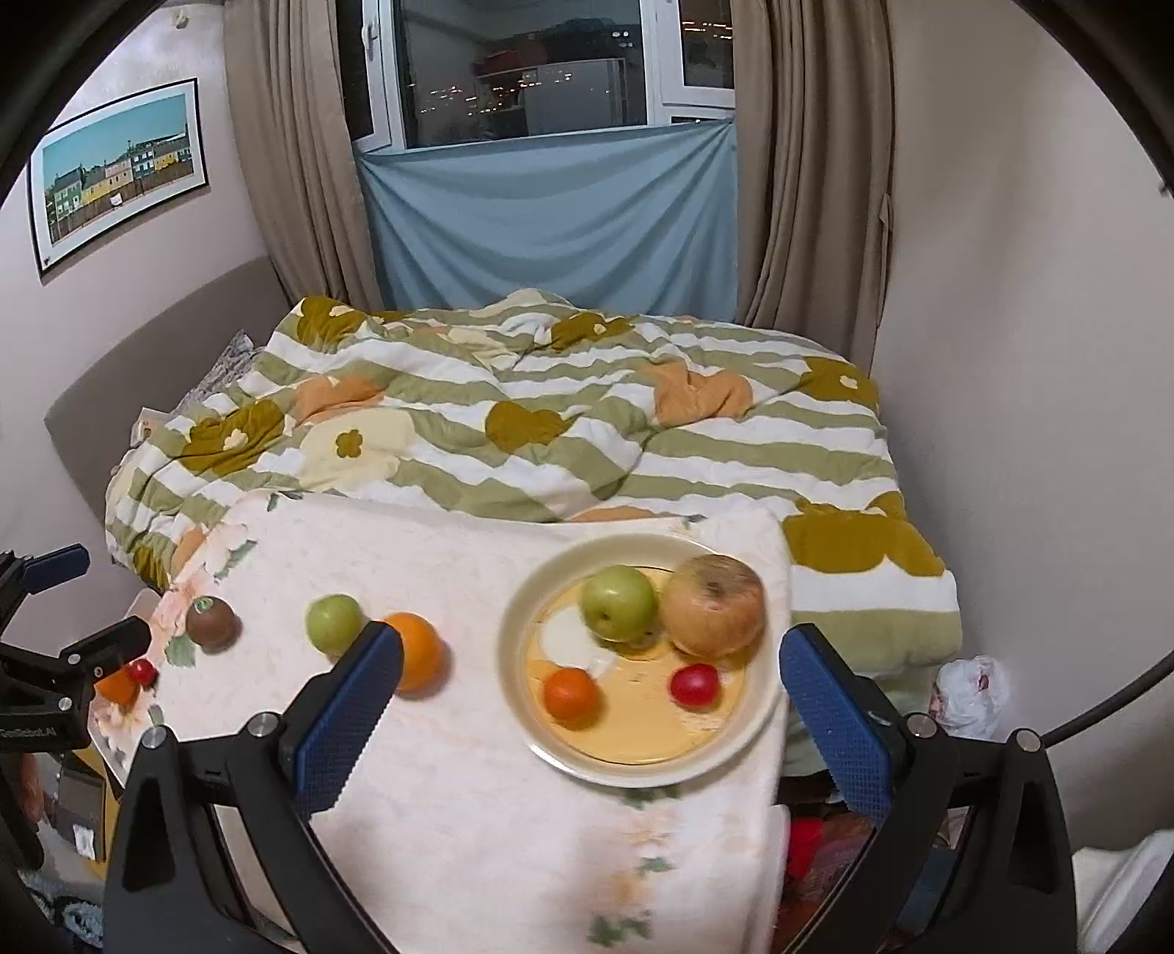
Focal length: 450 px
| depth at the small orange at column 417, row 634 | 292 mm. |
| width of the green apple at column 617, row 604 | 52 mm. |
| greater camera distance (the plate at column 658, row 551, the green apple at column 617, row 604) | The plate. |
